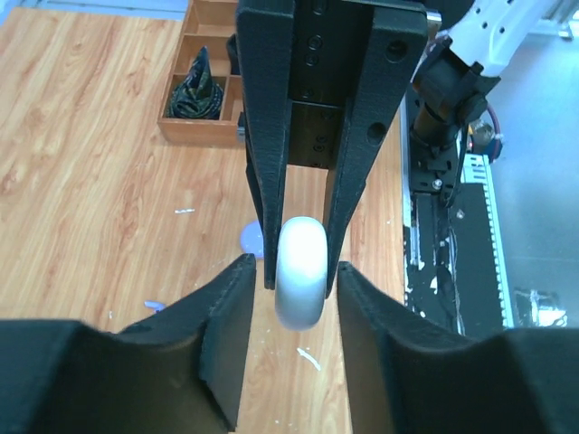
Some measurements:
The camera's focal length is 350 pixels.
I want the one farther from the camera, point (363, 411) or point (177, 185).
point (177, 185)
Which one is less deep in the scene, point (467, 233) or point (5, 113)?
point (467, 233)
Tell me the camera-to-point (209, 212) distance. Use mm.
479 mm
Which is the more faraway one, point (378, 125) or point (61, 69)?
point (61, 69)
